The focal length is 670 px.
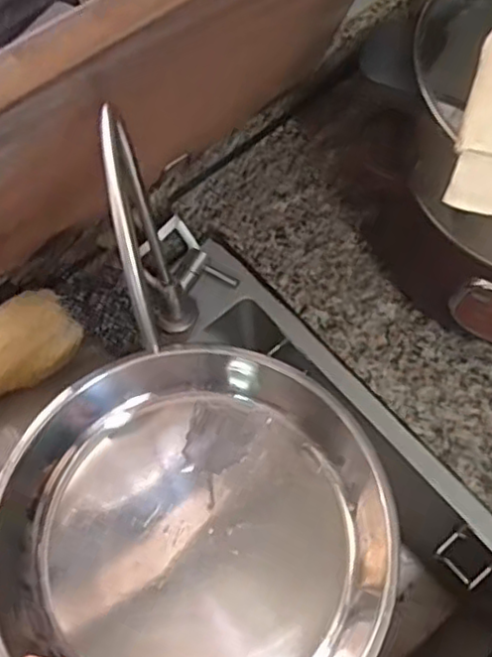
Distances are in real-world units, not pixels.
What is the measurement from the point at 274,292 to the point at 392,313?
11.1 cm

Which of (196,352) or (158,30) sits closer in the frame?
(158,30)

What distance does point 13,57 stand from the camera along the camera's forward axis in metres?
0.335

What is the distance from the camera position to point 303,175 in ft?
2.253

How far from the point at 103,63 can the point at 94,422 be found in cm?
26.2

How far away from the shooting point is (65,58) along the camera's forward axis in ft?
1.116

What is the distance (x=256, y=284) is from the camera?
0.636 m

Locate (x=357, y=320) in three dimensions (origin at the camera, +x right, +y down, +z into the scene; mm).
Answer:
(103, -8, 618)

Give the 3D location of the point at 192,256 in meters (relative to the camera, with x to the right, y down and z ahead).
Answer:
(-0.049, -0.066, 0.619)

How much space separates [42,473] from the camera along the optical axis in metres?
0.491

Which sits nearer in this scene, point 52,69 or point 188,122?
point 52,69

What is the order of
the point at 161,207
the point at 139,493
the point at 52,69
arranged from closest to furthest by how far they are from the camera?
the point at 52,69, the point at 139,493, the point at 161,207

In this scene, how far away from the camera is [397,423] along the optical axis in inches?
22.77

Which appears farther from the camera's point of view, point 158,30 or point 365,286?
point 365,286

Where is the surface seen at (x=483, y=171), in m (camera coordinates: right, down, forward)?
(0.141, -0.094, 0.400)

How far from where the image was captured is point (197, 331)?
639mm

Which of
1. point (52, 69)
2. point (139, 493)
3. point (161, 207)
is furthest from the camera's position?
point (161, 207)

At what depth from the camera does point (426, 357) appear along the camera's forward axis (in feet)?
1.974

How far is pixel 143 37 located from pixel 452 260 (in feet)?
0.946

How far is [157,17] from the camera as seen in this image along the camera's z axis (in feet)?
1.180

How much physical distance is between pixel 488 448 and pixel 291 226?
0.897 feet

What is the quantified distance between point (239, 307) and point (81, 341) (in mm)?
151

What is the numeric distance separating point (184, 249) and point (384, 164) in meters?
0.209
